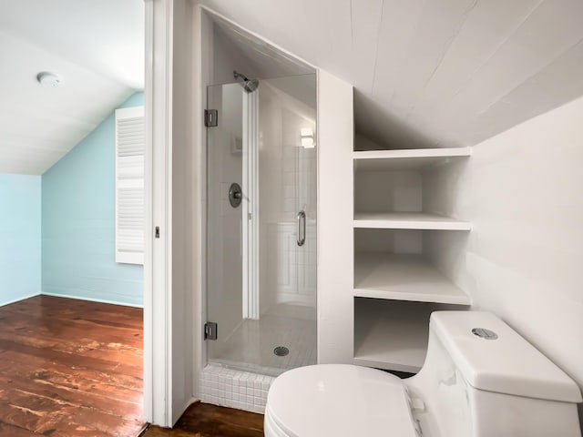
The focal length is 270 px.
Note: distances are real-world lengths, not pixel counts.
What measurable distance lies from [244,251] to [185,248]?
1.14 feet

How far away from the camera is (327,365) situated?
0.96m

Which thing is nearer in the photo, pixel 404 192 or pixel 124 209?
pixel 404 192

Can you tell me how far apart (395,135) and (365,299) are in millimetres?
1137

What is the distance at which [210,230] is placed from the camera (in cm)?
151

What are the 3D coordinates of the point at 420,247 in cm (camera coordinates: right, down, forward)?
(100, 22, 208)

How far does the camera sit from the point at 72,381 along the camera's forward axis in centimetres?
160

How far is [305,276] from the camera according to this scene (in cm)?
143

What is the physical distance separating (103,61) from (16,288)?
8.68 feet

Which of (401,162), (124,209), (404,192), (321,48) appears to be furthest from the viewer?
(124,209)

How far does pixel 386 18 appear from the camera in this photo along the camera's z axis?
733 mm

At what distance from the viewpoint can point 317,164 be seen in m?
1.30

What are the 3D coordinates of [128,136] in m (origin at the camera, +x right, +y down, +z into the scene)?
(-1.65, -0.84, 2.72)

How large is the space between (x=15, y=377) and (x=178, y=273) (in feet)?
4.47

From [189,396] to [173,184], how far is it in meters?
1.13

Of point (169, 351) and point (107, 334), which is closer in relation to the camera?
point (169, 351)

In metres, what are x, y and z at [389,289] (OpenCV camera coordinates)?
(0.45, 0.33, 1.24)

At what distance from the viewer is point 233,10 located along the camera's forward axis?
1.29 metres

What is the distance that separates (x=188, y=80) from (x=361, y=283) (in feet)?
4.50

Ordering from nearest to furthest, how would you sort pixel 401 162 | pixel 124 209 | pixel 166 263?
pixel 166 263, pixel 401 162, pixel 124 209

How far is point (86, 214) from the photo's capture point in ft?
9.70

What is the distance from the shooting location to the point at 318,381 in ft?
2.85
